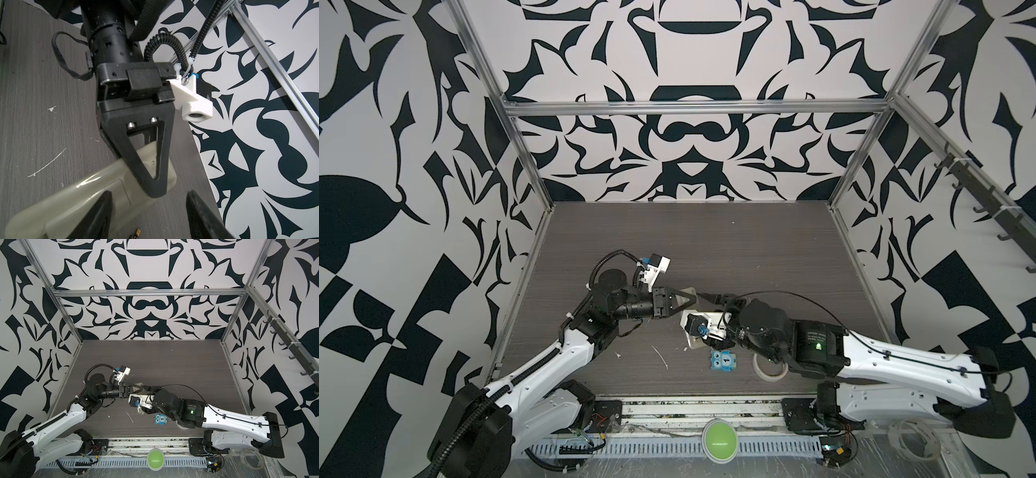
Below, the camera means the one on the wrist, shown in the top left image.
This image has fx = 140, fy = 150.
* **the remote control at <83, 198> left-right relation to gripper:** left
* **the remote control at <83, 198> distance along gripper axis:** 0.5 cm
